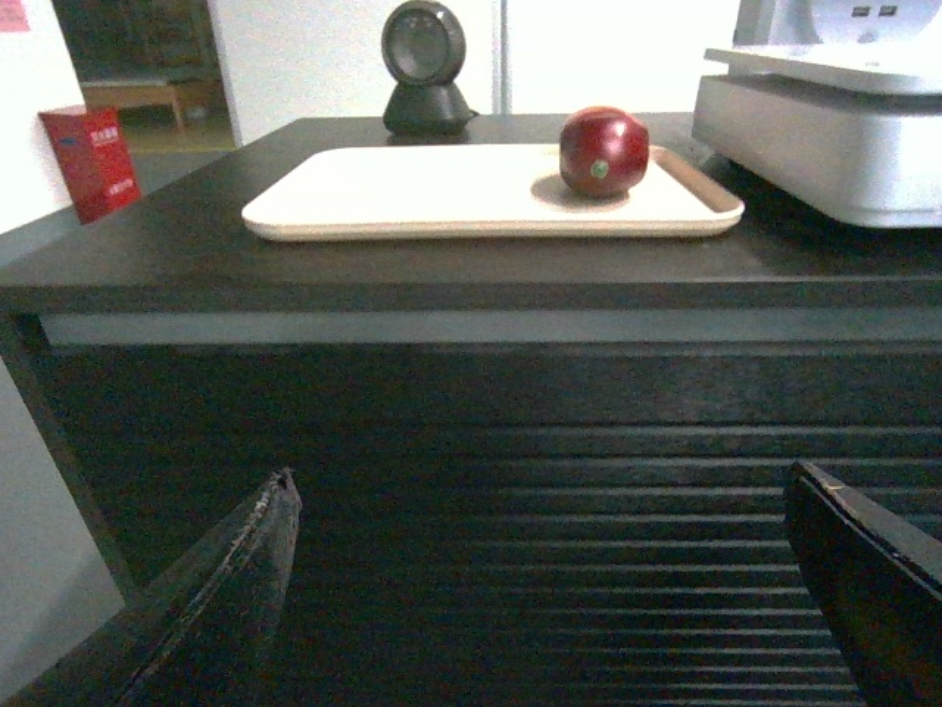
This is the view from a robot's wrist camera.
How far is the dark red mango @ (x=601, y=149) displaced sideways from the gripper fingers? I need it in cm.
6.7 centimeters right.

